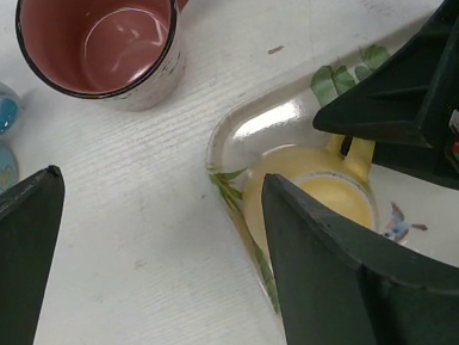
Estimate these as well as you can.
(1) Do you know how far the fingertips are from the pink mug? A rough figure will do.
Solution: 21 cm
